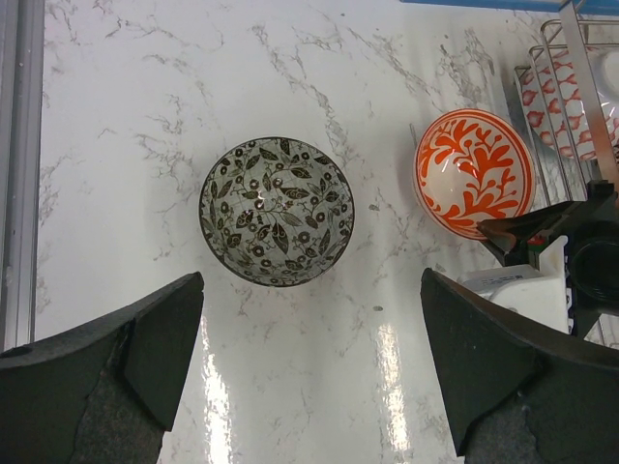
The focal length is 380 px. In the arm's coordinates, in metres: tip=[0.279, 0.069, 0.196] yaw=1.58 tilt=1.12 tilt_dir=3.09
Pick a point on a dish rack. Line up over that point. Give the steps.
Dish rack: at (573, 33)
Going straight down, the gripper lands at: (284, 304)
Error right in the picture ≈ 0.224 m
Error up in the picture ≈ 0.213 m
Picture right, in the arm's axes = (cos(yaw), sin(yaw)) = (cos(1.58), sin(1.58)) = (-0.009, 1.000)
Picture up, in the arm's axes = (-sin(yaw), cos(yaw)) = (-1.000, -0.009)
Move = error right * picture right + error up * picture up = 0.224 * (-0.009, 1.000) + 0.213 * (-1.000, -0.009) = (-0.215, 0.222) m
Target = tip + move = (0.279, 0.069) + (-0.215, 0.222) = (0.064, 0.291) m
Length of the move = sqrt((-0.215)^2 + 0.222^2) = 0.309 m
Lined up already (within 0.02 m)? 0.309 >= 0.02, so no
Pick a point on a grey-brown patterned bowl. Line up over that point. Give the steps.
Grey-brown patterned bowl: at (278, 207)
Going straight down, the gripper lands at: (284, 304)
Error right in the picture ≈ -0.008 m
Error up in the picture ≈ 0.084 m
Picture right, in the arm's axes = (cos(yaw), sin(yaw)) = (cos(1.58), sin(1.58)) = (-0.009, 1.000)
Picture up, in the arm's axes = (-sin(yaw), cos(yaw)) = (-1.000, -0.009)
Move = error right * picture right + error up * picture up = -0.008 * (-0.009, 1.000) + 0.084 * (-1.000, -0.009) = (-0.084, -0.009) m
Target = tip + move = (0.279, 0.069) + (-0.084, -0.009) = (0.195, 0.060) m
Length of the move = sqrt((-0.084)^2 + (-0.009)^2) = 0.084 m
Lined up already (within 0.02 m)? 0.084 >= 0.02, so no
